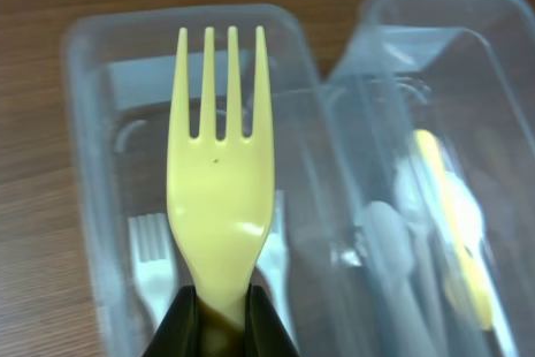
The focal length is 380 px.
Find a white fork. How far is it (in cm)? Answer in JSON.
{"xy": [151, 248], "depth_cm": 26.0}
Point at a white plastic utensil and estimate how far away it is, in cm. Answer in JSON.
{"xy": [274, 253], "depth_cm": 27.4}
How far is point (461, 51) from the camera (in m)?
0.300
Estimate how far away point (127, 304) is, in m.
0.247
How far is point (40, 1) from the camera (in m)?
0.306
